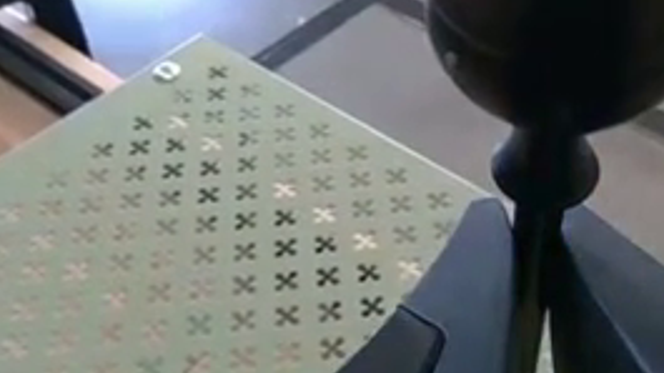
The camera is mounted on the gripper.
Comparing how far pixel (111, 309) and pixel (164, 51) are from the camera, the nearer is pixel (111, 309).
The camera is separated from pixel (219, 264) by 23.7 cm.
The vector from pixel (414, 101) to pixel (342, 101) has a length of 15.6 cm.
